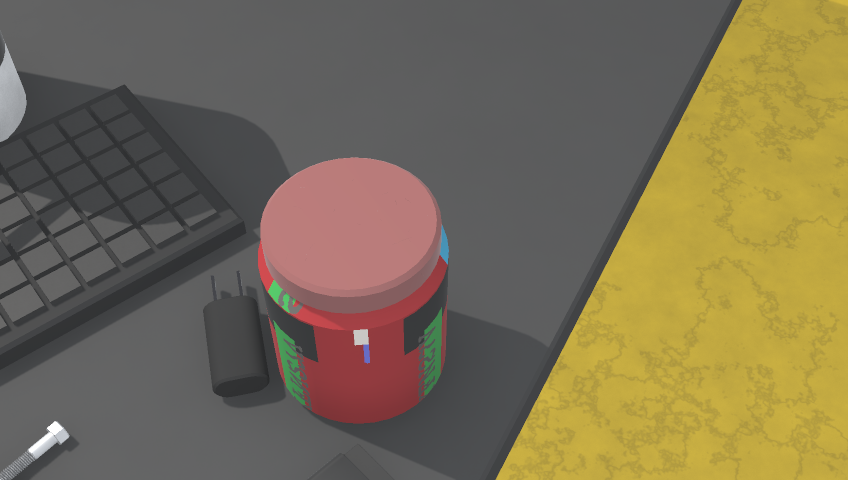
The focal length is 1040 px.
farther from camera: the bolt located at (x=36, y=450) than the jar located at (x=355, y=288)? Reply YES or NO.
YES
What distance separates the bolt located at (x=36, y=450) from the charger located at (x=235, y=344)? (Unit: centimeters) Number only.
9.8
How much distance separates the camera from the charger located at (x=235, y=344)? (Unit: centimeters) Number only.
48.4
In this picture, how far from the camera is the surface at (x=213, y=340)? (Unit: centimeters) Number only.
48.7
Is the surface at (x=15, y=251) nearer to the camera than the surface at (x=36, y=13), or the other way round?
surface at (x=15, y=251)
